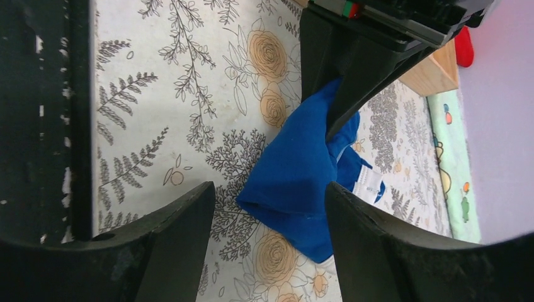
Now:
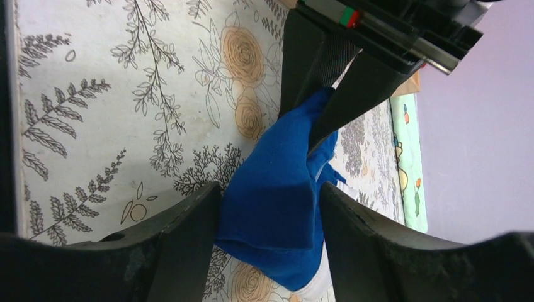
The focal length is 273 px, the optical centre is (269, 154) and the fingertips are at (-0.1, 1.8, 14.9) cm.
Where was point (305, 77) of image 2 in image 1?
[319, 66]
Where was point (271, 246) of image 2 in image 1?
[295, 211]
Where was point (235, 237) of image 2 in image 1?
[262, 201]
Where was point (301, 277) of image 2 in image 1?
[326, 247]
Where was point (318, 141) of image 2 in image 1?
[335, 122]
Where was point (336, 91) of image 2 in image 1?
[345, 75]
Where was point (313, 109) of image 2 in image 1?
[328, 95]
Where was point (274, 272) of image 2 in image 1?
[300, 241]
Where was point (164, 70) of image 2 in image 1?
[199, 66]
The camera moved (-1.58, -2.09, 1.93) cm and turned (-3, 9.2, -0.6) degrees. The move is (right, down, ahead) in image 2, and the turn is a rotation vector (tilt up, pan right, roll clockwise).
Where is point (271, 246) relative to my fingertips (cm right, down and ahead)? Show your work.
Same point in image 1: (295, 211)
Lens distortion: small
Without the rotation = (295, 211) rotated by (3, -9.2, 0.6) degrees = (250, 196)
Disparity in y = 196 − 246 = -50 px
Pixels from centre = 196 − 154 = 42 px
Depth = (focal length × move down − pixels from centre × move ahead) ÷ disparity = (273 × (-2.09) − 42 × 1.93) ÷ (-50) = (-570.57 − 81.06) ÷ (-50) = -651.63 ÷ (-50) = 13.0 cm
Right of the camera = (x − centre x) × depth ÷ focal length = (271 − 269) × 13.0 ÷ 273 = 0.1 cm
Down from the camera = (y − centre y) × depth ÷ focal length = (246 − 154) × 13.0 ÷ 273 = 4.4 cm
From the fingertips = (right, down, depth) − fingertips = (0.1, 4.4, 13.0) − (-0.1, 1.8, 14.9) = (0.2, 2.6, -1.9) cm
Is that point where the fingertips would close? maybe
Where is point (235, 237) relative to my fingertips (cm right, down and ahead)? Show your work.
Same point in image 1: (262, 201)
Lens distortion: small
Without the rotation = (262, 201) rotated by (3, -9.2, 0.6) degrees = (217, 187)
Disparity in y = 187 − 237 = -50 px
Pixels from centre = 187 − 154 = 33 px
Depth = (focal length × move down − pixels from centre × move ahead) ÷ disparity = (273 × (-2.09) − 33 × 1.93) ÷ (-50) = (-570.57 − 63.69) ÷ (-50) = -634.26 ÷ (-50) = 12.7 cm
Right of the camera = (x − centre x) × depth ÷ focal length = (235 − 269) × 12.7 ÷ 273 = -1.6 cm
Down from the camera = (y − centre y) × depth ÷ focal length = (237 − 154) × 12.7 ÷ 273 = 3.9 cm
From the fingertips = (right, down, depth) − fingertips = (-1.6, 3.9, 12.7) − (-0.1, 1.8, 14.9) = (-1.5, 2.1, -2.2) cm
Is that point where the fingertips would close? maybe
